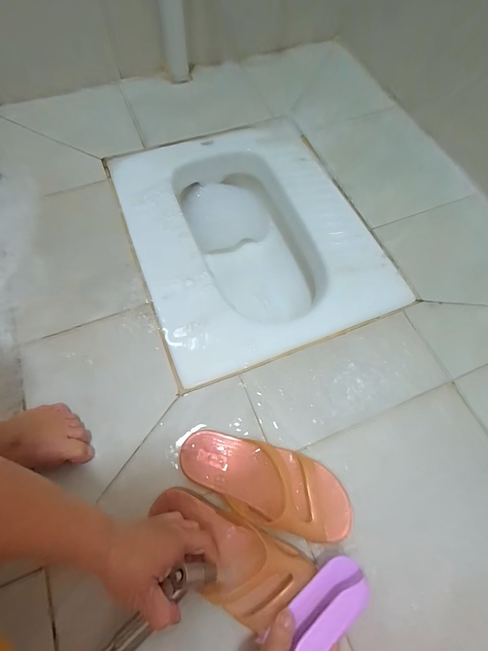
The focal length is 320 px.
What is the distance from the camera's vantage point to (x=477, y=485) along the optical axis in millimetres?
419

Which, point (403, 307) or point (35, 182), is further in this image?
point (35, 182)

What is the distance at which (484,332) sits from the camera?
532 millimetres

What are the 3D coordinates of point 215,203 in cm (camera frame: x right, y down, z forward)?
(-6.6, -27.8, 72.3)

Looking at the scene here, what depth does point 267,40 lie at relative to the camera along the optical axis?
864 mm

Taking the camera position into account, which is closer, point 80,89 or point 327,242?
point 327,242

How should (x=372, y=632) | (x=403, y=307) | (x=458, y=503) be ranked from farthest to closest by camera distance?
1. (x=403, y=307)
2. (x=458, y=503)
3. (x=372, y=632)

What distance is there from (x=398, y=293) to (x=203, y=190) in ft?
1.56

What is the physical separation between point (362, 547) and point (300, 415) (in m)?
0.18

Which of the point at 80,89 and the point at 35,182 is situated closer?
the point at 35,182

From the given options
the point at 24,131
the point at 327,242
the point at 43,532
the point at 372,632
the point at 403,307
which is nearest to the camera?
the point at 43,532

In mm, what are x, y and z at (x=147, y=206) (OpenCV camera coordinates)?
(-190, -233, 621)

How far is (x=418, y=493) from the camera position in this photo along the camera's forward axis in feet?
1.38

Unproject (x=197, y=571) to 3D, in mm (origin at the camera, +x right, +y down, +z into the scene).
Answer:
(-49, 257, 331)

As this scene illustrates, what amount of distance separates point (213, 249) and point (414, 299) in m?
0.43

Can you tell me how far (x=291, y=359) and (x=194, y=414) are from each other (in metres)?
0.17

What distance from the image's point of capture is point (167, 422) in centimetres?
45.6

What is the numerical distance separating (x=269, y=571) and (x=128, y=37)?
3.051 ft

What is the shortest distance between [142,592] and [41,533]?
124 millimetres

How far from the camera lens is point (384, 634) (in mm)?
361

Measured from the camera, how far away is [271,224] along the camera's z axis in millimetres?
708

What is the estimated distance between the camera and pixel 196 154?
0.69 m

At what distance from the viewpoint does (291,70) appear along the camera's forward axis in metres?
0.76
